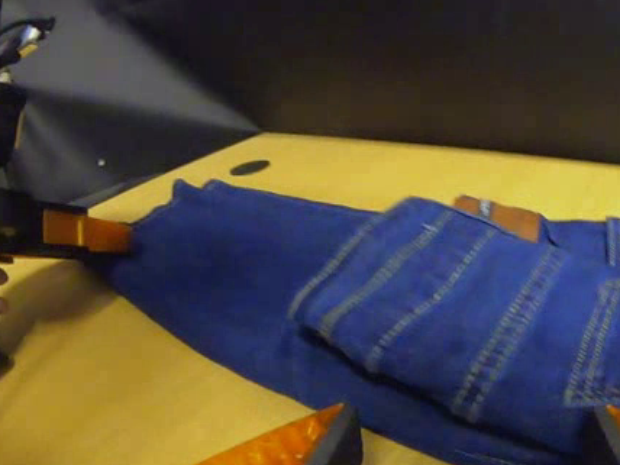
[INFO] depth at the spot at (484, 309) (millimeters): 195
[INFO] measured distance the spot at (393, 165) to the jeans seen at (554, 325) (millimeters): 337
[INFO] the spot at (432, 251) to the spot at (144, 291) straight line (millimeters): 227
